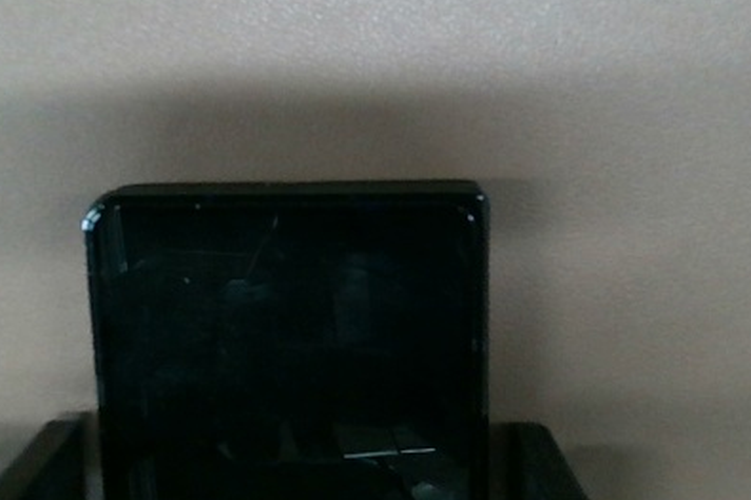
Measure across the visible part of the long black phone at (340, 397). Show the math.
Real span: about 6.9 cm
Edge pixels: (97, 397), (487, 397)
Apparent span = 487 - 97 = 390 px
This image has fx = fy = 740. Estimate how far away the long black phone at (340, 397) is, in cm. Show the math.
Distance from the camera = focal length * real span / apparent span = 740 * 6.9 / 390 = 13.1 cm
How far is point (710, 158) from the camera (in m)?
0.13
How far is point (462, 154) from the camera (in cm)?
13.2
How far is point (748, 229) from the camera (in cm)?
13.2
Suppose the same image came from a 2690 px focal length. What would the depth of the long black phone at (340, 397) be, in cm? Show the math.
Distance from the camera = focal length * real span / apparent span = 2690 * 6.9 / 390 = 47.6 cm
